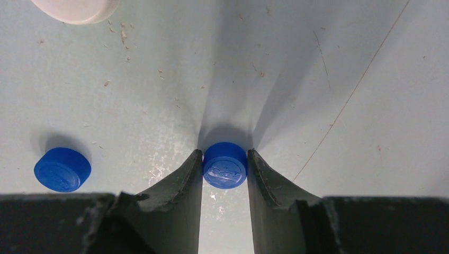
1. Which image half, right or left, should the arm drop a lid in so it is on the other side from the white cap seen at (73, 11)?
Right.
2. Which side of the photo, bottom or top, should a crop start from so that the white cap seen at (73, 11) disappears before the blue cap seen at (63, 166)?
Top.
3. Compared with the spot now at the image centre, does the blue cap seen at (63, 166) slip out of the picture earlier or later when the camera turns left?
Later.
4. Would you disagree or agree with calling it a mistake to say the white cap seen at (73, 11) is right of the gripper from the camera's view?
Agree.
5. Which direction, right or left, do you sweep the blue cap seen at (63, 166) to get it closer to the gripper, as the camera sees it?
Right.
